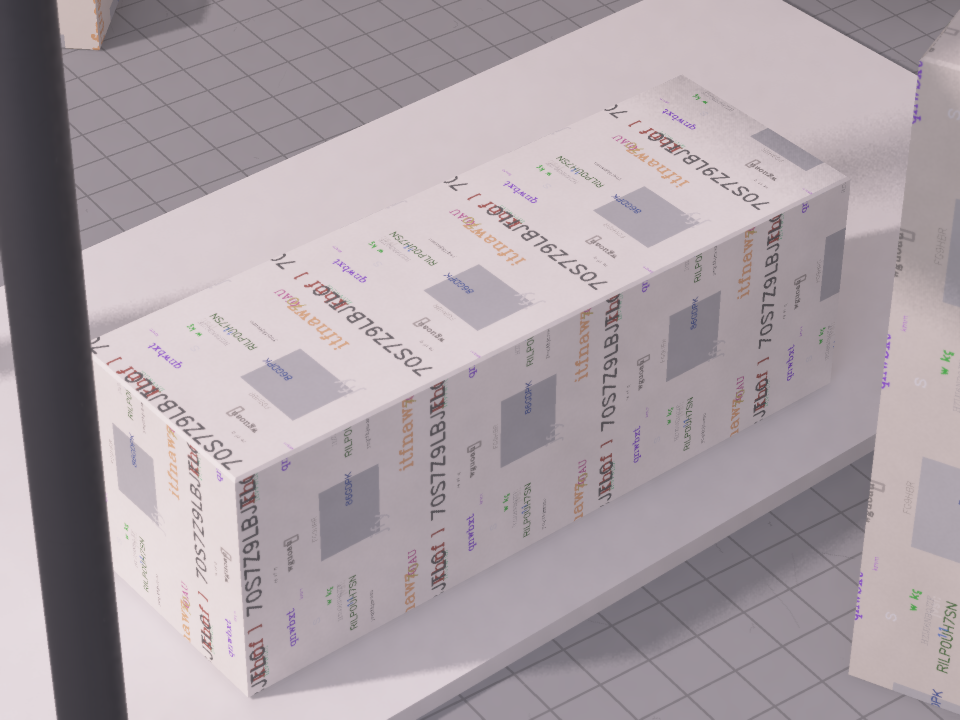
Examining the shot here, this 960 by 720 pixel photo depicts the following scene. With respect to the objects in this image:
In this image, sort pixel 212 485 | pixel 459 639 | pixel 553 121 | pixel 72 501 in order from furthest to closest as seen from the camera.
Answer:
1. pixel 553 121
2. pixel 459 639
3. pixel 212 485
4. pixel 72 501

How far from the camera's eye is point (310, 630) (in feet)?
2.303

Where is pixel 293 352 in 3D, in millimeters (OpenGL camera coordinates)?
(-45, 2, -695)

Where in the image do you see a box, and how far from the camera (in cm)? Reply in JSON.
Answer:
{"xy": [463, 374], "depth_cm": 69.2}

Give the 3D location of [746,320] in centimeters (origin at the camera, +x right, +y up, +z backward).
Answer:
(7.1, 1.0, -75.8)

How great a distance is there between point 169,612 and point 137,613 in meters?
0.011

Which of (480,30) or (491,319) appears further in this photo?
(480,30)

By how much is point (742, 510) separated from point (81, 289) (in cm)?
26.0

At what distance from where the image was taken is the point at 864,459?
0.783 meters

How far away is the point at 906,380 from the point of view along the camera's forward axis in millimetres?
654

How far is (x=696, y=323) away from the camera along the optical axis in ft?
2.440

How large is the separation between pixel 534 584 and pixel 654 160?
0.119 meters

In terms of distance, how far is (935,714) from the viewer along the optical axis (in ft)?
2.313

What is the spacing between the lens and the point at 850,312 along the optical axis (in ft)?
2.710

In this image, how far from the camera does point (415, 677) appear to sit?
706 mm

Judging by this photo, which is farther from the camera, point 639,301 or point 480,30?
point 480,30

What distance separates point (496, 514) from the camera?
0.728 metres

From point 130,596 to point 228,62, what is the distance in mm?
267
